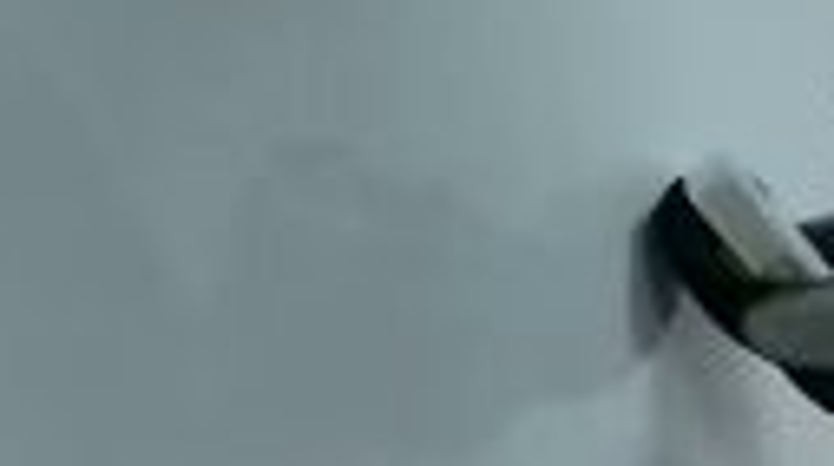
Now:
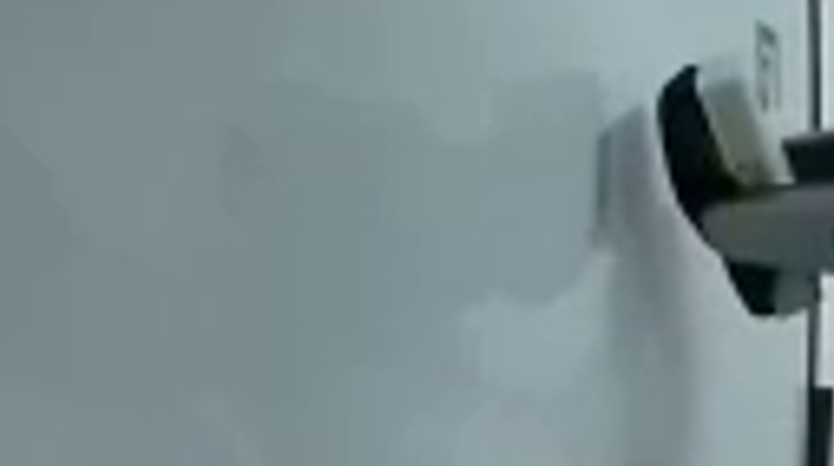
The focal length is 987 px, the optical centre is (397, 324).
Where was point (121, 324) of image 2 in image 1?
[240, 418]
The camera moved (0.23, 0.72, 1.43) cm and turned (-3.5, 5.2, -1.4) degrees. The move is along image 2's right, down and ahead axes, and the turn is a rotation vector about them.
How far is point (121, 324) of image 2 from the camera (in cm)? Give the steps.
Same point in image 1: (240, 418)
Lens distortion: small
Without the rotation = (240, 418) rotated by (3.5, -5.2, 1.4) degrees = (146, 354)
Disparity in y = 354 − 324 = 30 px
Pixels from centre = 354 − 324 = 30 px
Depth = (focal length × move down − pixels from centre × move ahead) / disparity = (987 × 0.72 − 30 × 1.43) / 30 = (710.64 − 42.9) / 30 = 667.74 / 30 = 22.3 cm
